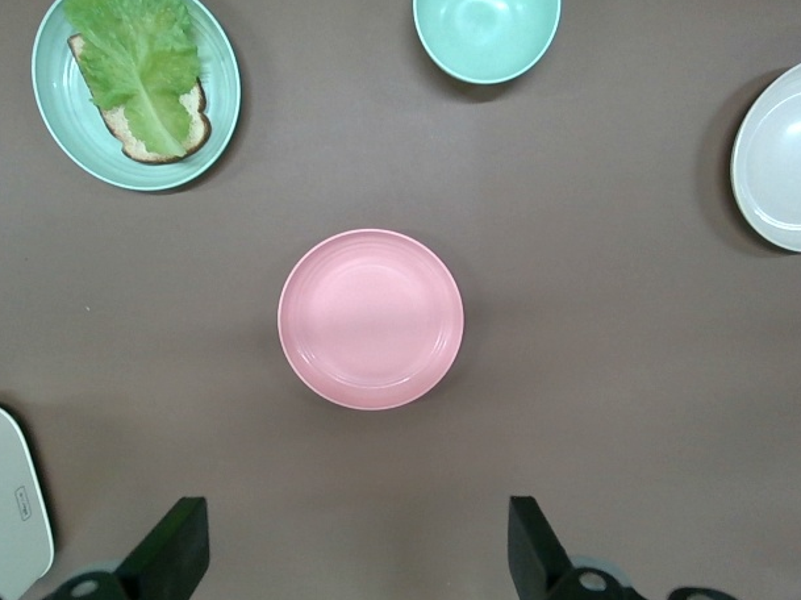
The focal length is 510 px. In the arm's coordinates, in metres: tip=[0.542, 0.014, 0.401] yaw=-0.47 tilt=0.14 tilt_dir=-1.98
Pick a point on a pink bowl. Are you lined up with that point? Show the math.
Pink bowl: at (371, 312)
Going straight down, the gripper lands at: (379, 286)
Error right in the picture ≈ -0.010 m
Error up in the picture ≈ -0.029 m
Picture right, in the arm's axes = (cos(yaw), sin(yaw)) = (cos(-0.47), sin(-0.47)) = (0.892, -0.453)
Picture up, in the arm's axes = (-sin(yaw), cos(yaw)) = (0.453, 0.892)
Move = error right · picture right + error up · picture up = -0.010 · (0.892, -0.453) + (-0.029) · (0.453, 0.892) = (-0.022, -0.021) m
New position = tip + move = (0.542, 0.014) + (-0.022, -0.021) = (0.520, -0.007) m
Distance to move = √((-0.022)² + (-0.021)²) = 0.030 m
Lined up (within 0.02 m)? 0.030 ≥ 0.02, so no
